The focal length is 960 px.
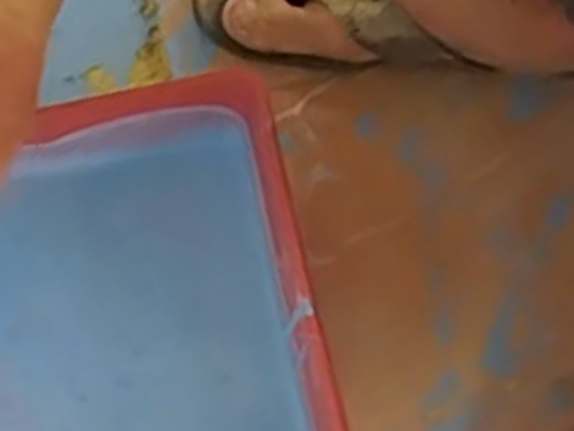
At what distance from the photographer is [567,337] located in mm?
581

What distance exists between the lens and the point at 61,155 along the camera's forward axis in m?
0.540

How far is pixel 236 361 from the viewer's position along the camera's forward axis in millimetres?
534

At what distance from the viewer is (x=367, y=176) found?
0.599m

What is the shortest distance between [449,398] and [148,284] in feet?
0.578

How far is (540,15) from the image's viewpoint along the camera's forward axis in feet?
1.779

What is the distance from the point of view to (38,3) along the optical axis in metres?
0.399

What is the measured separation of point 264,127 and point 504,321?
0.599 feet

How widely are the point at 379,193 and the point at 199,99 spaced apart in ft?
0.428

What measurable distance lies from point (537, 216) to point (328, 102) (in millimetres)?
135

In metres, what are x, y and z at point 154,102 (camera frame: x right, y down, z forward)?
(-0.072, -0.061, 0.520)

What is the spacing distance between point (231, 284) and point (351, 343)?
2.93 inches

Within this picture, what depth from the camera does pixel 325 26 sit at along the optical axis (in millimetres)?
585

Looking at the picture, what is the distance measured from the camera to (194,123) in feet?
1.849

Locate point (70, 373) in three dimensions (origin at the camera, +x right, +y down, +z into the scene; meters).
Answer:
(-0.115, 0.085, 0.503)

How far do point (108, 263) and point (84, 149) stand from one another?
6.8 cm

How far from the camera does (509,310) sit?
58.0 centimetres

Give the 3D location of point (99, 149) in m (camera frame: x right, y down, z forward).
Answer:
(-0.107, -0.038, 0.548)
